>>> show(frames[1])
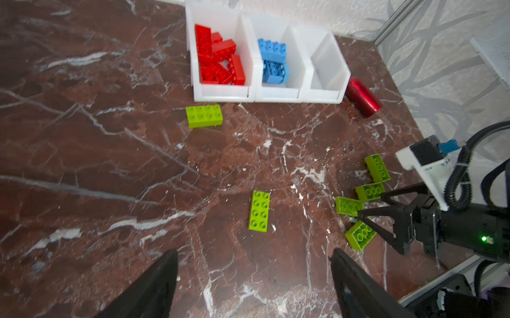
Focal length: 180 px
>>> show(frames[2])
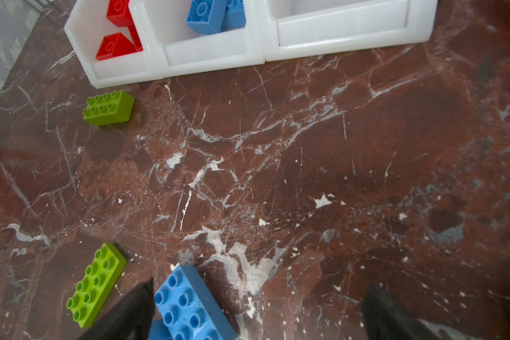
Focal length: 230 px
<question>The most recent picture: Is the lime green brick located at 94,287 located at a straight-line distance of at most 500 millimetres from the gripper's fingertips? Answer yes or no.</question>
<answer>yes</answer>
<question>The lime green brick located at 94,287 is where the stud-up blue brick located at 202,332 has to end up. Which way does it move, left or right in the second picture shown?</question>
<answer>left</answer>
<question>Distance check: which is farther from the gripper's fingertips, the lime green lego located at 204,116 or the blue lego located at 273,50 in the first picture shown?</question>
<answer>blue lego</answer>
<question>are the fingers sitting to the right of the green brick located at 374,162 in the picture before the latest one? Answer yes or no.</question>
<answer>no</answer>
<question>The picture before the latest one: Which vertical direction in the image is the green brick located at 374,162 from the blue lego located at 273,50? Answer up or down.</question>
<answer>down</answer>
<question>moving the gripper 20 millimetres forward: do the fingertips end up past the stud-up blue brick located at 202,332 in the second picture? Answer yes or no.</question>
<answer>no</answer>
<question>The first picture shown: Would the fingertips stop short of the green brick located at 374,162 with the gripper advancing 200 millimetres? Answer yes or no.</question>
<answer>yes</answer>
